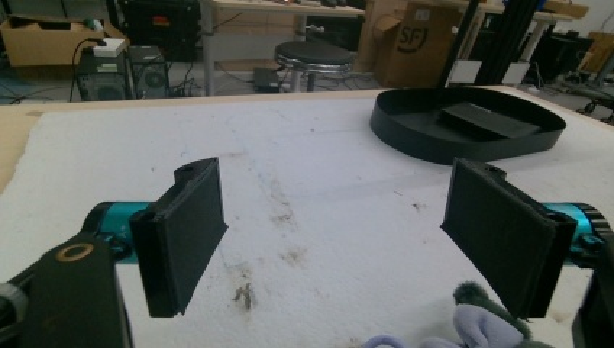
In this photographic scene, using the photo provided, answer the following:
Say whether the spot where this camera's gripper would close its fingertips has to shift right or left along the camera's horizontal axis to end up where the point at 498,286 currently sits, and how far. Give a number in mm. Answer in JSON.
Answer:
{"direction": "right", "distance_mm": 41}

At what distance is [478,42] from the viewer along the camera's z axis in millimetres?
2452

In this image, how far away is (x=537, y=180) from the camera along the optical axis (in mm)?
346

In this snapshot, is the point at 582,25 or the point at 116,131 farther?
the point at 582,25

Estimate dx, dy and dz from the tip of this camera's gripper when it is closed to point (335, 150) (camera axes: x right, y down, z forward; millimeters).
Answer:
(21, -33, 229)

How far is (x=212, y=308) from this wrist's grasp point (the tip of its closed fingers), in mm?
110

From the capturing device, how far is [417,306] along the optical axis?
0.192 m

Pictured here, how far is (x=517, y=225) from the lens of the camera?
0.075 meters

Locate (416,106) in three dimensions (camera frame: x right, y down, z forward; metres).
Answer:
(0.164, -0.102, 0.473)

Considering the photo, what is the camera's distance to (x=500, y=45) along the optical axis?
59.02 inches

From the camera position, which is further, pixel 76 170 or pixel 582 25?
pixel 582 25

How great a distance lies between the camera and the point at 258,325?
0.558 ft

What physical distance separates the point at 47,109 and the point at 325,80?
2393 mm

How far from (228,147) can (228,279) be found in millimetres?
161

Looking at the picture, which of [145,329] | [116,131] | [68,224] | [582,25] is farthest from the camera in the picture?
[582,25]

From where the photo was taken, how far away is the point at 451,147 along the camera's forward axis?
33.4 centimetres

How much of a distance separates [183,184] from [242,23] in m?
2.008

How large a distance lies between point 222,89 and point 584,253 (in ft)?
7.449

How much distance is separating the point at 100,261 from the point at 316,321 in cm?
14.2

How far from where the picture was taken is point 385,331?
177 millimetres

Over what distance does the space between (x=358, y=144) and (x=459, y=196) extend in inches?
10.44

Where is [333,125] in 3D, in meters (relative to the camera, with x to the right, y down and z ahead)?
(0.033, -0.061, 0.396)

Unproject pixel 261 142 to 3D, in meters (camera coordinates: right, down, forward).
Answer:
(-0.049, -0.033, 0.336)

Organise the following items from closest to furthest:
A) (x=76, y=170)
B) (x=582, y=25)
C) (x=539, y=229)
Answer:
(x=539, y=229) → (x=76, y=170) → (x=582, y=25)

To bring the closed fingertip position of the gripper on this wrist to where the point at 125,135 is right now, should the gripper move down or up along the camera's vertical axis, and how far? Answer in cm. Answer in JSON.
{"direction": "up", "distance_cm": 4.6}

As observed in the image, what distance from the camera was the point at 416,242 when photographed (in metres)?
0.239

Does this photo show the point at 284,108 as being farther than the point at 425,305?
Yes
